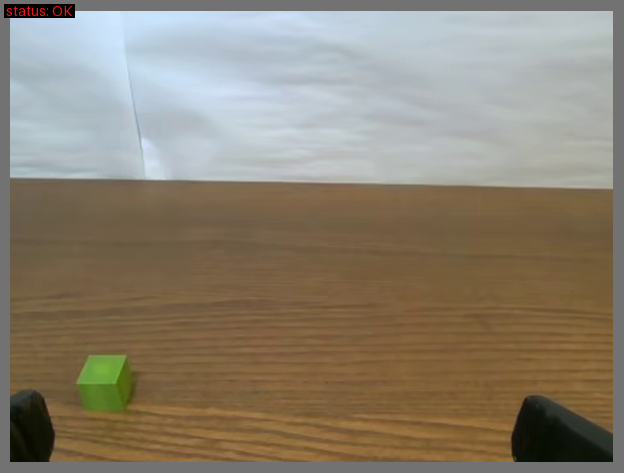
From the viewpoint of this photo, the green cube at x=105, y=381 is 30.7 cm away.
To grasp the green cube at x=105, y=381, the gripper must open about 3.6 cm.
